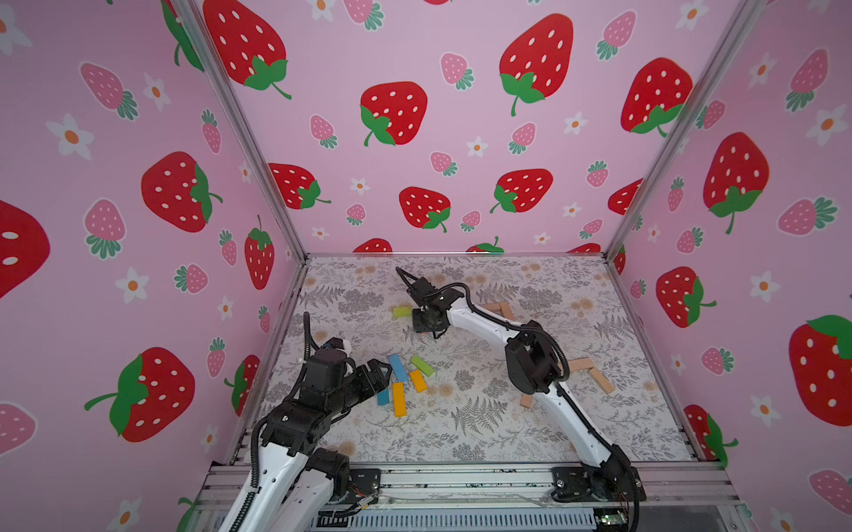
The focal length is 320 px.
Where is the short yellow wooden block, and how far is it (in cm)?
(421, 385), 90.4 cm
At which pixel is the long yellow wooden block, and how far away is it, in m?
(398, 389), 0.898 m
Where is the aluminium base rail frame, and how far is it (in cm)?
(443, 496), 73.9 cm
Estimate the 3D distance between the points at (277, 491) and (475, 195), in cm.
93.2
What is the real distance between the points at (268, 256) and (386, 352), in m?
0.499
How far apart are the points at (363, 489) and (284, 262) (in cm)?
80.1
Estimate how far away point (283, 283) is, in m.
1.190
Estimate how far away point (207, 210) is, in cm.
77.3
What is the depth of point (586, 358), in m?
0.963
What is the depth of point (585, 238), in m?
1.219
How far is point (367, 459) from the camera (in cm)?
79.2
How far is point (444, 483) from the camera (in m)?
0.767
